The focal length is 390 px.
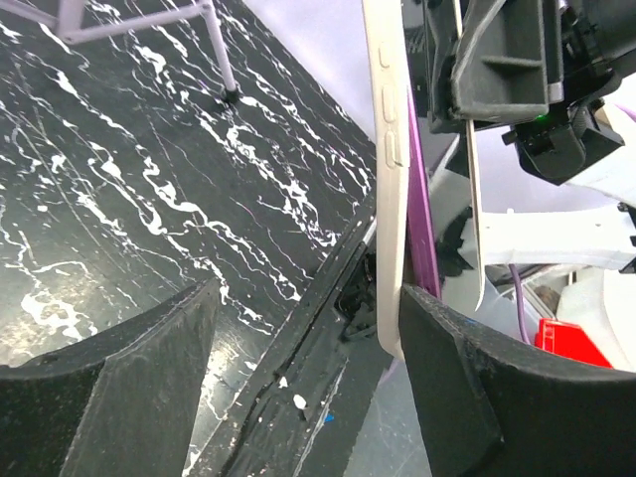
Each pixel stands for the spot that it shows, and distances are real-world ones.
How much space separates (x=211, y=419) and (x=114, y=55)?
434mm

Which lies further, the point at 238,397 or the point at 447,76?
the point at 238,397

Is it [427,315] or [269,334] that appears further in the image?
[269,334]

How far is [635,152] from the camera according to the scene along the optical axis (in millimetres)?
312

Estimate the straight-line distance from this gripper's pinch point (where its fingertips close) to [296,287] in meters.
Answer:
0.343

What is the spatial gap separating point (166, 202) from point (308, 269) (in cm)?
19.5

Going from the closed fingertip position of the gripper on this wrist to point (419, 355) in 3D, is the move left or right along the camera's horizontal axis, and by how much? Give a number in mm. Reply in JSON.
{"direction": "right", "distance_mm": 35}

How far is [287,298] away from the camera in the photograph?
1.555ft

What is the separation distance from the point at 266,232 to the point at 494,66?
0.358 metres

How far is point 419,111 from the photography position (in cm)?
16.1

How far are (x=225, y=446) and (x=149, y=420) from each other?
1.069 feet

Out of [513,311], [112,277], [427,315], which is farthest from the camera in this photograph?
[513,311]

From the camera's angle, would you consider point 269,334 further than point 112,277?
Yes

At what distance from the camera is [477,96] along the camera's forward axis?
15.7 centimetres

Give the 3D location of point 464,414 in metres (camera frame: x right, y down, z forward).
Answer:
(0.033, 0.037, 0.083)

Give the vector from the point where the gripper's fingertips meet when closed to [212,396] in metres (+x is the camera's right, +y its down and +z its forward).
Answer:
(-0.094, 0.131, 0.226)

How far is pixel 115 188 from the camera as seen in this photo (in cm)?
40.3

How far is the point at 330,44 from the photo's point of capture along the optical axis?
2.216 feet

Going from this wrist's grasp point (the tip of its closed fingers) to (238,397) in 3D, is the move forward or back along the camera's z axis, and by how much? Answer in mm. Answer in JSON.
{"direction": "forward", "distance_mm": 243}

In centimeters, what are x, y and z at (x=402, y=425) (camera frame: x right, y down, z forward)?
(11.9, 23.7, 49.7)

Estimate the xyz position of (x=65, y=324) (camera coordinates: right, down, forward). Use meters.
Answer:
(-0.209, 0.070, 0.328)

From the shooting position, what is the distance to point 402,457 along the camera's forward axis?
1.566ft

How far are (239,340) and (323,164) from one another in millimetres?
319

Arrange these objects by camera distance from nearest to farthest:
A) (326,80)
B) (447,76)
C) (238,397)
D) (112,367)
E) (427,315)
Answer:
(112,367), (427,315), (447,76), (238,397), (326,80)

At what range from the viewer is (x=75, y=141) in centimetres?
39.7

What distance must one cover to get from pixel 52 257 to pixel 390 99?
1.126ft

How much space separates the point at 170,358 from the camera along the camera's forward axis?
0.099m
